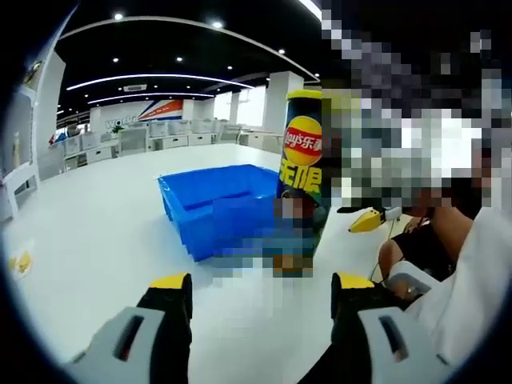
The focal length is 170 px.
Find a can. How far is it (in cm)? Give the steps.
Pixel: (299, 184)
Endpoints: (278, 180), (322, 181)
Apparent size = √((322 - 278)² + (181 - 180)²) = 44 px
Physical size ≈ 4.3 cm
Depth = focal length · physical size / apparent size = 170 · 4.3 / 44 = 16.6 cm
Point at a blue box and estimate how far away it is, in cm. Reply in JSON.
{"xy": [234, 203], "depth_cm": 20.5}
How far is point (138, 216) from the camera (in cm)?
27.0
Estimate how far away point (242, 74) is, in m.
4.335
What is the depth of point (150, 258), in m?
0.188
